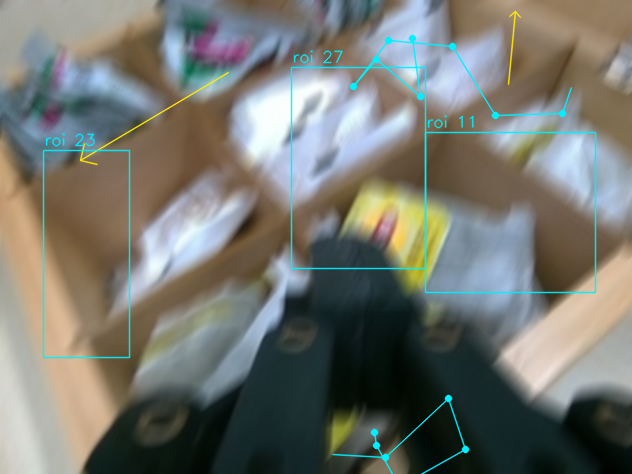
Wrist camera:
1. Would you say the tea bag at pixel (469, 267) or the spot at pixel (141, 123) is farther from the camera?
The spot at pixel (141, 123) is the farther one.
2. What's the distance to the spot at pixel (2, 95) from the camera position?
Somewhere near 17.6 centimeters.
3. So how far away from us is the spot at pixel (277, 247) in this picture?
Estimated at 13.6 centimeters.
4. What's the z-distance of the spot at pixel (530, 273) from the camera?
Roughly 13.7 centimeters from the viewpoint.
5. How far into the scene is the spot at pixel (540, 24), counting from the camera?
Estimated at 18.5 centimeters.
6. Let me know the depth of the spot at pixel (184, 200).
18.1 centimeters.
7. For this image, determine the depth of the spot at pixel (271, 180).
Maybe 15.8 centimeters.
